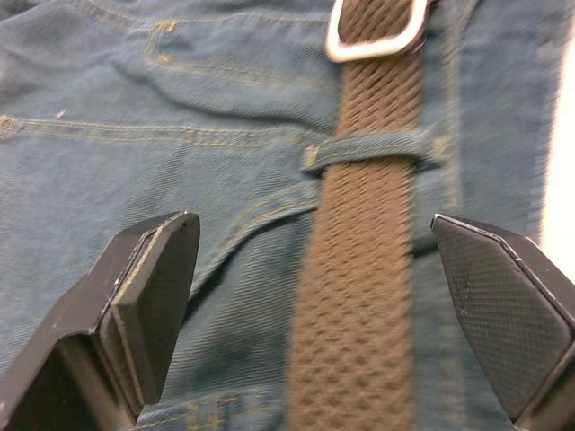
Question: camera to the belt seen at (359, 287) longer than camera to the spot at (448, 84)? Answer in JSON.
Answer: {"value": false}

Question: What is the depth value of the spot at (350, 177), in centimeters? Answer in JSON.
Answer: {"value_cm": 14.1}

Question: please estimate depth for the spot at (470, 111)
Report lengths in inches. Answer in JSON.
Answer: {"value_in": 5.7}

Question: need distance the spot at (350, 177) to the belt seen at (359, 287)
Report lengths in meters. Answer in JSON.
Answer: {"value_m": 0.048}

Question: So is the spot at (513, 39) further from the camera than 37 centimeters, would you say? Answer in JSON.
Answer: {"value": false}

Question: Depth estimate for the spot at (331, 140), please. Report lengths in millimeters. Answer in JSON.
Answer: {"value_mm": 151}

